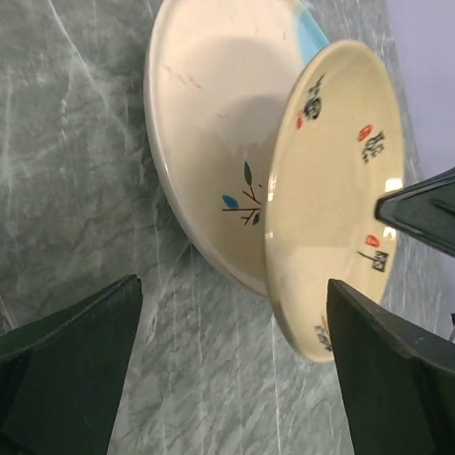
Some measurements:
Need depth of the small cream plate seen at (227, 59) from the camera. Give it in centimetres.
Estimated at 21.5 centimeters.

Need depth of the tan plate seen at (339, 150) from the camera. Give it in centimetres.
Estimated at 21.1 centimeters.

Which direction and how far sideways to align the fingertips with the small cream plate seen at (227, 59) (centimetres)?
For the small cream plate seen at (227, 59): 0.8 centimeters left.

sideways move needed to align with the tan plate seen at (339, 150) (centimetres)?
It comes to 5.4 centimeters right.

